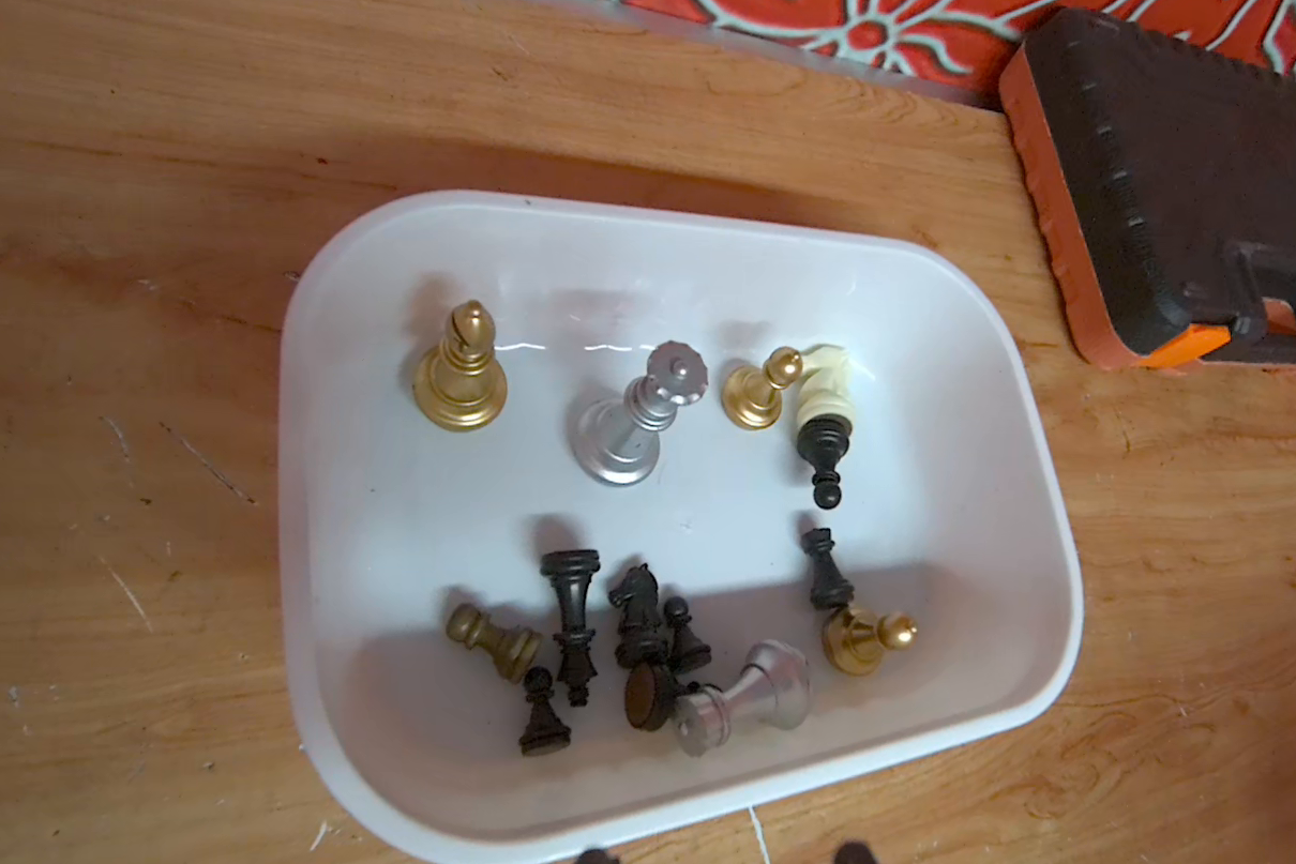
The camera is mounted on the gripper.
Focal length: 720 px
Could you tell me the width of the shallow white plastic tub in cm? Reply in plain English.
Measured across, the shallow white plastic tub comes to 16.4 cm.
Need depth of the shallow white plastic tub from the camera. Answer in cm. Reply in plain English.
Seen from the camera, the shallow white plastic tub lies at a depth of 23.1 cm.
